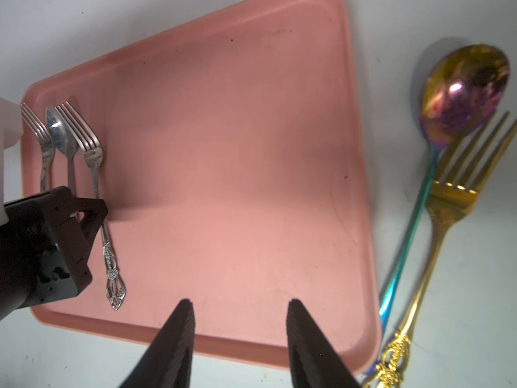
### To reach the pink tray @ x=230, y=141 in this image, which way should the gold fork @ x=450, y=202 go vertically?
Up.

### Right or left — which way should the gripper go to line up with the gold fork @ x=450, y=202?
Right.

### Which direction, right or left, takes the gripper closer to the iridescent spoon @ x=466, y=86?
Right.

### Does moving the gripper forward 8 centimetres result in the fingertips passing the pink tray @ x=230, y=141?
No.

